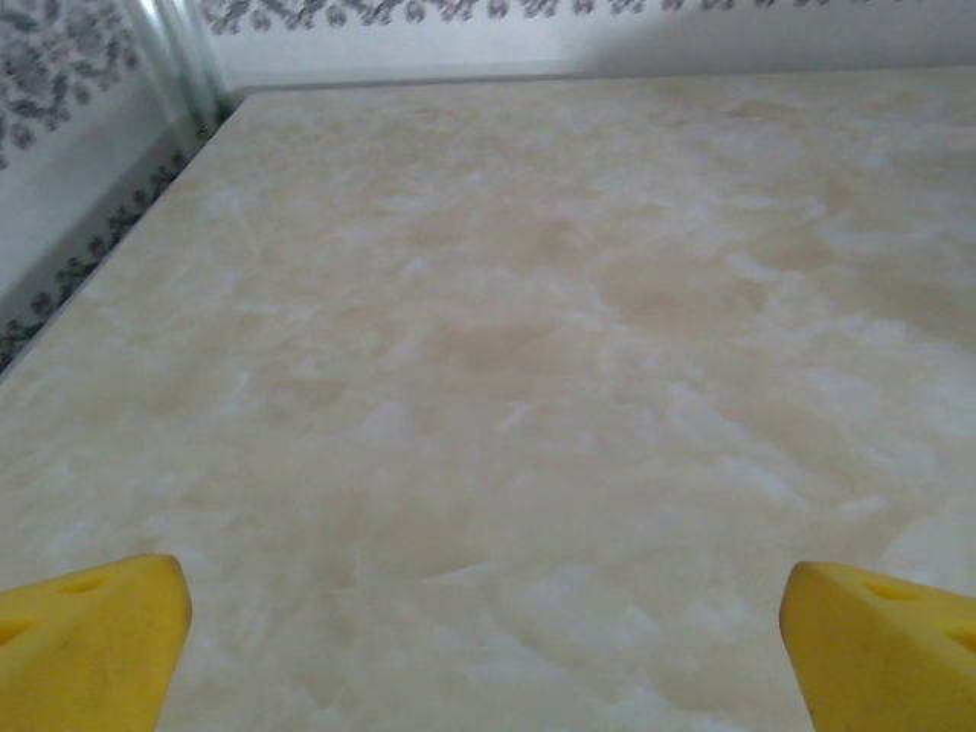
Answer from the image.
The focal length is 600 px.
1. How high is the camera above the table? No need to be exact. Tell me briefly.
The camera is at 18 centimetres.
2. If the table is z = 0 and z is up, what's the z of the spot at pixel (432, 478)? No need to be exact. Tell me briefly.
It's 0 centimetres up.
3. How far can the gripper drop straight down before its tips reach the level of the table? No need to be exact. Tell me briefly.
The drop is 9 centimetres.
